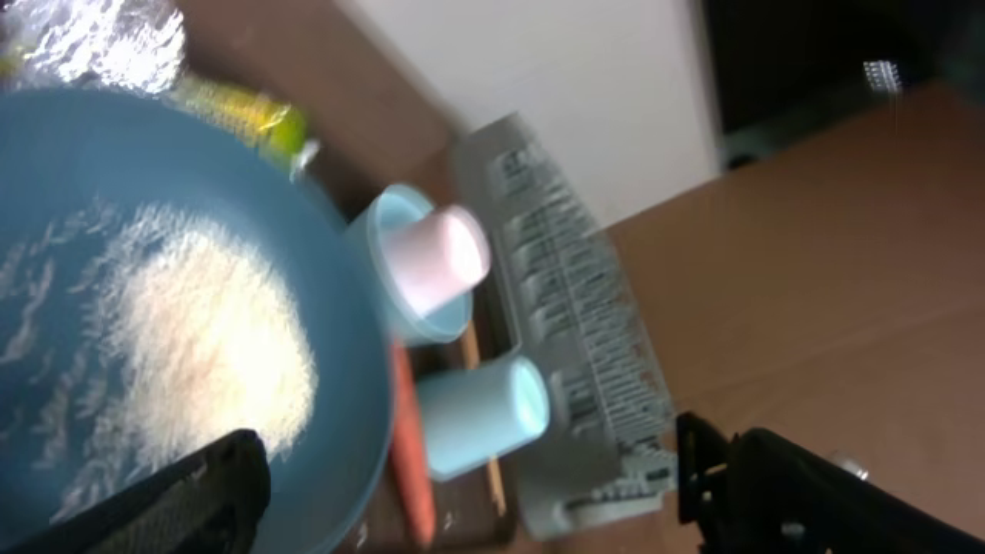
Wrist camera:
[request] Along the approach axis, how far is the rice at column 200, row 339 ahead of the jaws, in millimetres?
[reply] 124
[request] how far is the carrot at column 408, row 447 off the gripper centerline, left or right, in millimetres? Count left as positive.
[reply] +54
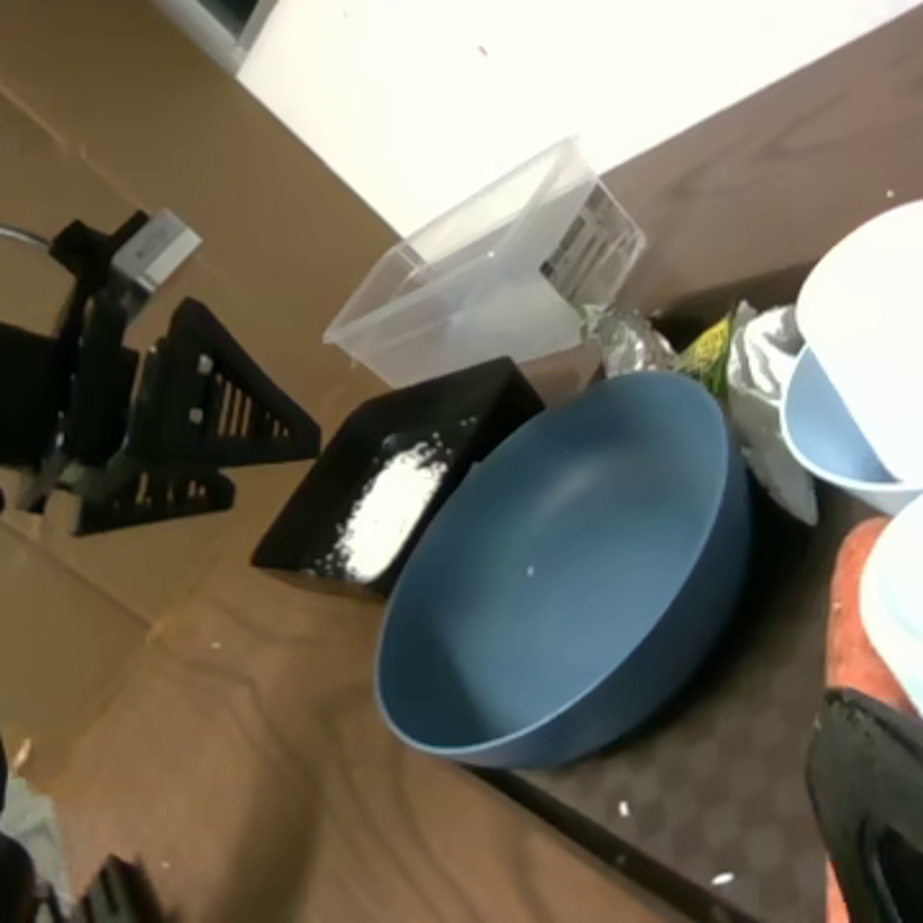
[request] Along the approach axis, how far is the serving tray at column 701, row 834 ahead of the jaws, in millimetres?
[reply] 124
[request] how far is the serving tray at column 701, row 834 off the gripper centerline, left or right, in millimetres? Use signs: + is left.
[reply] -102
